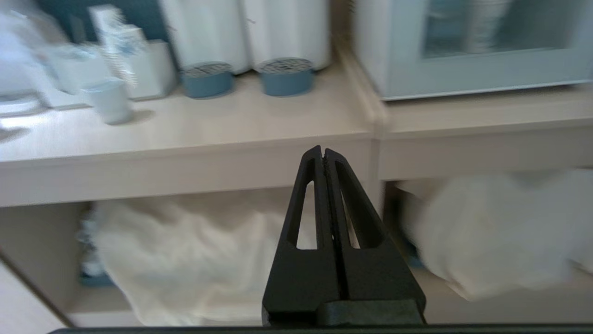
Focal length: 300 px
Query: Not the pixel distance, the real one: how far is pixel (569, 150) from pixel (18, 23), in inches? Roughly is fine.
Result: About 46 inches apart.
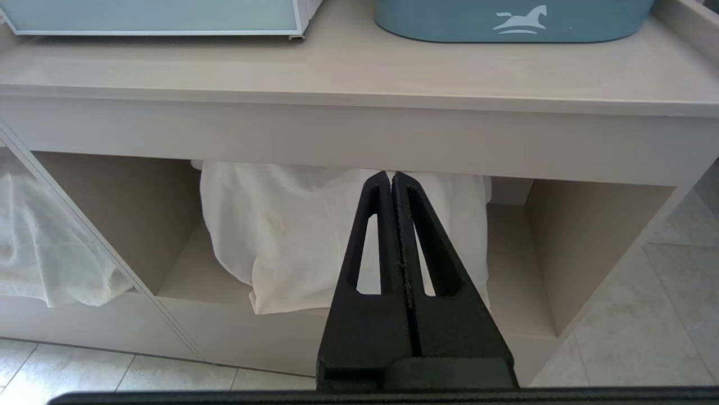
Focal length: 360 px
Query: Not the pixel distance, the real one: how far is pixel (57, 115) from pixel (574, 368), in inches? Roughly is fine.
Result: About 51 inches apart.
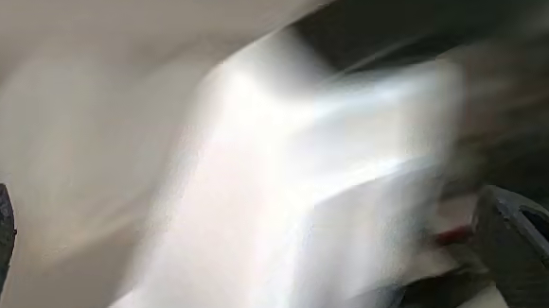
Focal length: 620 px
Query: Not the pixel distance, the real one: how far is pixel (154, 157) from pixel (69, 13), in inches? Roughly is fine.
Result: About 16 inches apart.
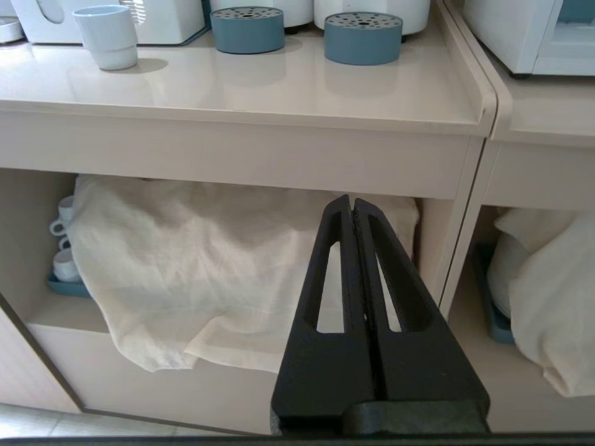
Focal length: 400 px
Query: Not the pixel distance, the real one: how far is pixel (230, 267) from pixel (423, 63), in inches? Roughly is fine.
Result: About 20 inches apart.
